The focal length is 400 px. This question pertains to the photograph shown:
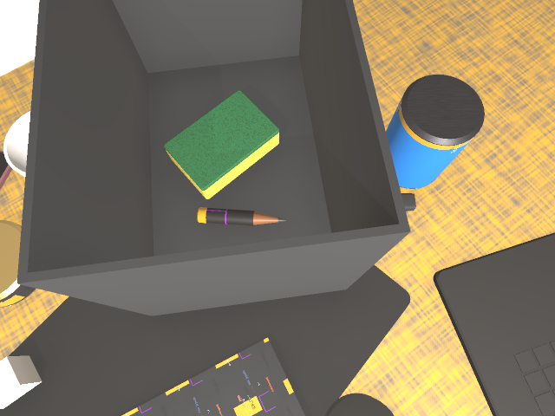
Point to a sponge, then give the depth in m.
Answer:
(223, 144), 0.432 m

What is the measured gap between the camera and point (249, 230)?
433mm

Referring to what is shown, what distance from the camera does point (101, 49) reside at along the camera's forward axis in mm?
347

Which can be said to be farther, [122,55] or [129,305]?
[122,55]

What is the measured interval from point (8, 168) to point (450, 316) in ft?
1.66

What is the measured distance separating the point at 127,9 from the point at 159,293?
298 millimetres

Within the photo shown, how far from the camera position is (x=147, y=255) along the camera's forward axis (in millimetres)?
405

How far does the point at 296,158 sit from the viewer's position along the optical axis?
461 millimetres

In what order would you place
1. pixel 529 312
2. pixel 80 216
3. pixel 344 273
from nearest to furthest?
pixel 80 216 → pixel 344 273 → pixel 529 312

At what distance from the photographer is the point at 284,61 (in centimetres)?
50.5

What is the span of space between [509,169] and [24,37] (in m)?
0.76

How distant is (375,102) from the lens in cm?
23.2

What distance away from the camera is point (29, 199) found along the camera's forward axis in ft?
0.70

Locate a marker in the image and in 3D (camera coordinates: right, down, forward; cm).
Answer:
(234, 217), at (-4.5, 1.0, 42.2)

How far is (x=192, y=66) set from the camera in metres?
0.50

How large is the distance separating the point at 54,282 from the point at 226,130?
10.49 inches

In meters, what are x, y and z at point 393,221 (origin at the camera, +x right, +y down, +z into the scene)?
(0.063, 0.007, 0.218)

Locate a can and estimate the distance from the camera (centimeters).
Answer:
(432, 127), 35.2 centimeters

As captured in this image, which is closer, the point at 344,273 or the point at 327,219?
the point at 344,273

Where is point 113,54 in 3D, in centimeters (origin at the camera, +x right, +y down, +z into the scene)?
(-15.4, -14.4, 37.8)
